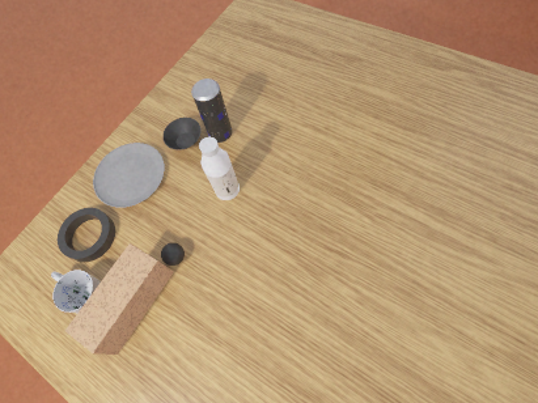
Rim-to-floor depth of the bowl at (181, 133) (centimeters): 2.6
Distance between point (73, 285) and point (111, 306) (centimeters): 13.4
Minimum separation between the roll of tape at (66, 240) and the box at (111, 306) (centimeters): 8.0
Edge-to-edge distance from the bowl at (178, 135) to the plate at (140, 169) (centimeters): 2.5
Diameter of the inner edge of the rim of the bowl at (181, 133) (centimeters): 8.1
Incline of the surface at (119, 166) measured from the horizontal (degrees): 1
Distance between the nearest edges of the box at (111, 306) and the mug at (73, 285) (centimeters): 0.9
